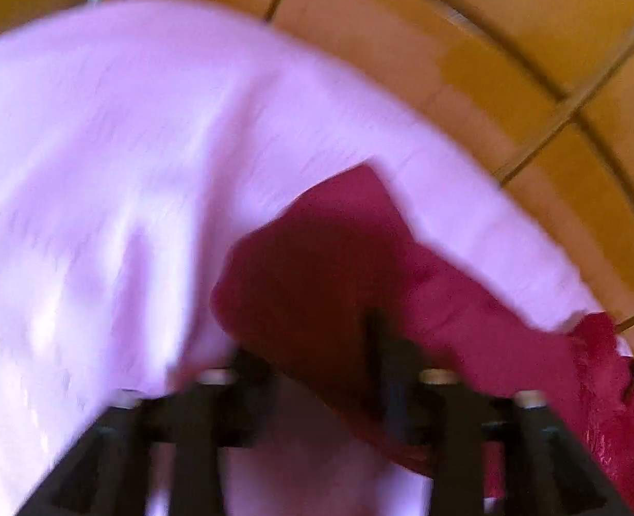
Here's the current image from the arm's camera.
**closest to cam between the spot at pixel <206, 163> and the spot at pixel <122, 267>?**
the spot at pixel <122, 267>

**Could you estimate how far the spot at pixel <470, 190> is from the camera in centimetres?**
29.4cm

**How much is the distance from the spot at pixel <118, 266> to the spot at pixel <206, 163> in centimetres?**
7.5cm

**Please determine how far apart the spot at pixel <324, 68> and the spot at pixel <583, 216> are. Measure in centimetres.**
38.6cm

**Please determine how far apart the spot at pixel <126, 282> and the spot at pixel <122, 267> are. Measure in centimetres.**
0.7cm

